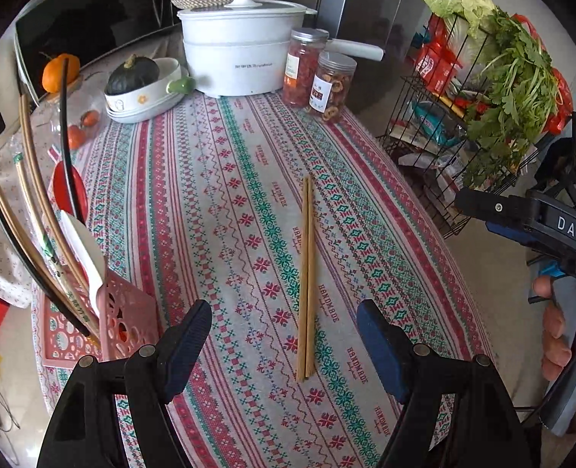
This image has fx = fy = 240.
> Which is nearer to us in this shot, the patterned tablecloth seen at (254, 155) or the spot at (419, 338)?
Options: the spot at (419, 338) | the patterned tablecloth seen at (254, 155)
the spot at (419, 338)
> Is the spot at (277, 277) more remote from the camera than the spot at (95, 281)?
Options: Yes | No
Yes
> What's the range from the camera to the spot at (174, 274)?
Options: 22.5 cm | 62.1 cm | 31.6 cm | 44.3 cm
22.5 cm
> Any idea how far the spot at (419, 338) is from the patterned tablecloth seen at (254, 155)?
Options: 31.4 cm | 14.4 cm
31.4 cm
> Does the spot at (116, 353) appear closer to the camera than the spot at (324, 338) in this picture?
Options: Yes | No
Yes
